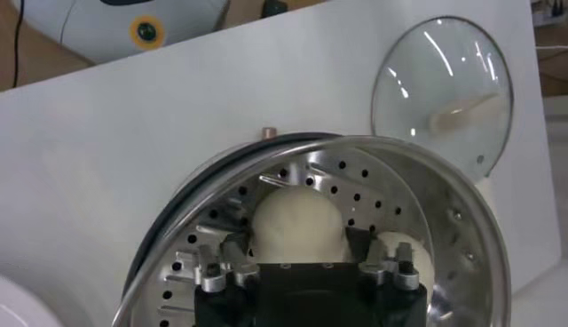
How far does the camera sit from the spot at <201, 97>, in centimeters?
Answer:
35.3 cm
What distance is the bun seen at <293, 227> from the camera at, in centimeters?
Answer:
23.2 cm
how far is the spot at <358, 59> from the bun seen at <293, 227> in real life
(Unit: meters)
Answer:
0.287 m
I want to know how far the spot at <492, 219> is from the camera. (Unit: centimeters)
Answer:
22.3 cm
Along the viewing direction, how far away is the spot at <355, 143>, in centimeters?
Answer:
17.5 cm
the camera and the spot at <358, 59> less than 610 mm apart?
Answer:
yes
